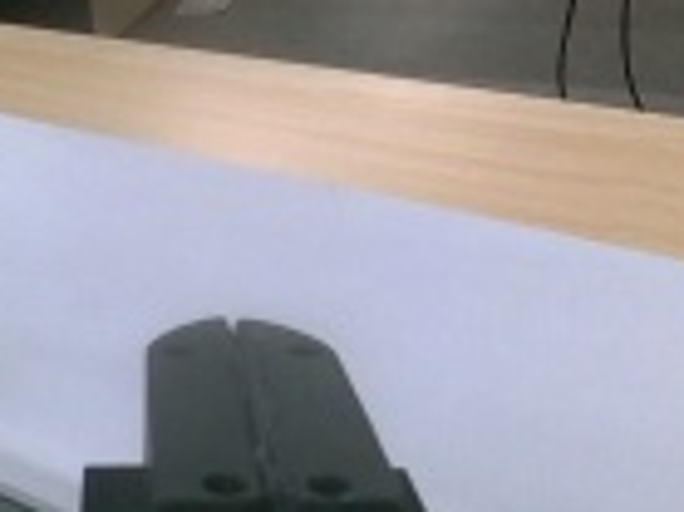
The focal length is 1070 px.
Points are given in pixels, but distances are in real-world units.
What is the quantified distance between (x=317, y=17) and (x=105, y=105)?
56.86 inches

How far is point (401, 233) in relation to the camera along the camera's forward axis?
1.098 ft

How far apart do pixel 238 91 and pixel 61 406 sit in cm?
20.6

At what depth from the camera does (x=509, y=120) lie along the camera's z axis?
421 millimetres

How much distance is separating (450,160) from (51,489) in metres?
0.202

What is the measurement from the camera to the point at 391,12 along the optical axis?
183.8 cm

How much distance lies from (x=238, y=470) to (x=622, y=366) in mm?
214

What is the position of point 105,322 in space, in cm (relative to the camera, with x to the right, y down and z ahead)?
(-7.1, 2.0, 31.3)

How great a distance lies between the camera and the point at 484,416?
275 millimetres

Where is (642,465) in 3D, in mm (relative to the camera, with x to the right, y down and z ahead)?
(67, 49, 259)

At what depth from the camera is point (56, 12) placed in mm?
1288

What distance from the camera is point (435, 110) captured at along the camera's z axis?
0.430 m

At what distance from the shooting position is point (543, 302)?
0.306 meters

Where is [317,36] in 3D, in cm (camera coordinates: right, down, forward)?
(-5.0, -35.7, 181.5)

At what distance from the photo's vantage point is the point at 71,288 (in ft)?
1.080

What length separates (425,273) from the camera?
31.9 centimetres
